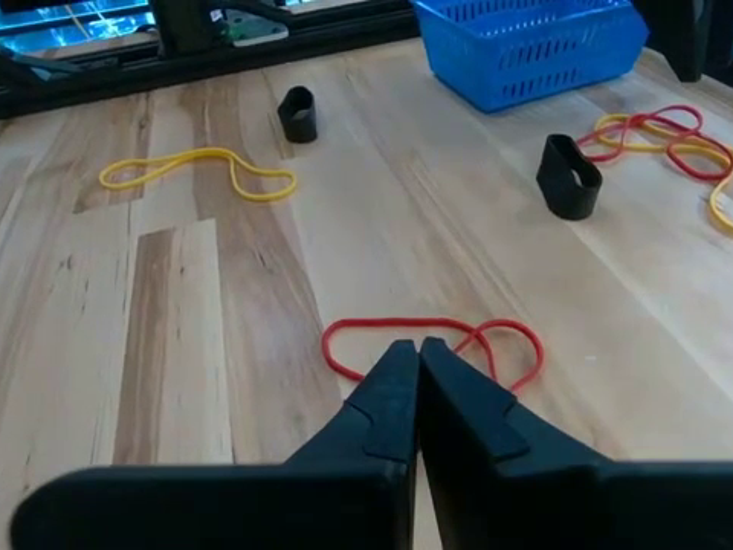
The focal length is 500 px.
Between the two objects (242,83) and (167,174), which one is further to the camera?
(242,83)

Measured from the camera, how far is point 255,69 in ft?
1.490

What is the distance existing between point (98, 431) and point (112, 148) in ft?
0.809

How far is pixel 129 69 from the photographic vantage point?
43.0 cm

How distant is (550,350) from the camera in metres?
0.199

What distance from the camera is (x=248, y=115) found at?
0.385 m

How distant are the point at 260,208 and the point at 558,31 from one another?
0.220 meters

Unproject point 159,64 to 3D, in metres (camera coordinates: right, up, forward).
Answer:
(-0.181, 0.184, 0.434)

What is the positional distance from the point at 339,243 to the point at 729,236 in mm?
191

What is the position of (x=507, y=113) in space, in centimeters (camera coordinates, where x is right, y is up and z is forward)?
(9.9, 11.2, 34.3)

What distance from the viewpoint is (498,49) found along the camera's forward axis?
1.017 feet

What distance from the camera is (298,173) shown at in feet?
1.038

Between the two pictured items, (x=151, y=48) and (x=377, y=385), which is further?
(x=151, y=48)

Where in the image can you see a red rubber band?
(425, 323)

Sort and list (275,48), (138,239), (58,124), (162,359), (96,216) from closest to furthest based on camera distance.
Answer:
(162,359)
(138,239)
(96,216)
(58,124)
(275,48)

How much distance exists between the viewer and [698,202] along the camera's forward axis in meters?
0.255

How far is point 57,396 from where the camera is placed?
0.209 metres

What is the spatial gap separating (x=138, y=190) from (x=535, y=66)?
0.898 ft
